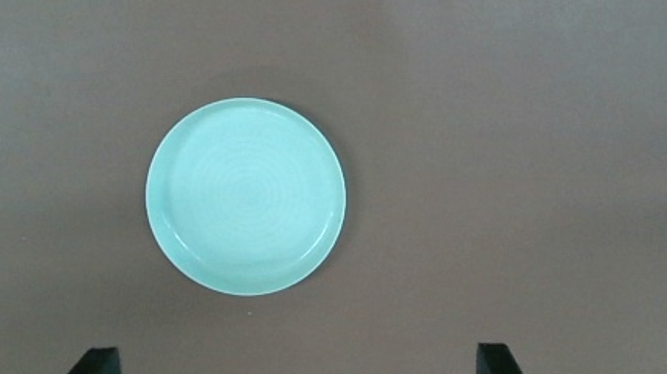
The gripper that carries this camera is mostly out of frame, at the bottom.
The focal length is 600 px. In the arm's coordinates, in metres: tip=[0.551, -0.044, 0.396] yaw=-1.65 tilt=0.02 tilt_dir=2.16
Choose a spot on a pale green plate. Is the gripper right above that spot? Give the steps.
Pale green plate: pixel (247, 183)
Spot straight below the gripper: (336, 151)
Offset right in the image ~ -0.085 m
Offset up in the image ~ -0.028 m
Image right, in the arm's axes = (cos(yaw), sin(yaw)) = (cos(-1.65), sin(-1.65)) = (-0.079, -0.997)
Image up, in the arm's axes = (-sin(yaw), cos(yaw)) = (0.997, -0.079)
Move = offset right * image right + offset up * image up = -0.085 * (-0.079, -0.997) + (-0.028) * (0.997, -0.079) = (-0.021, 0.087) m
Goal = tip + move = (0.551, -0.044) + (-0.021, 0.087) = (0.530, 0.043) m
Distance to move = sqrt((-0.021)**2 + 0.087**2) = 0.089 m
Lined up (within 0.02 m)? 0.089 >= 0.02, so no
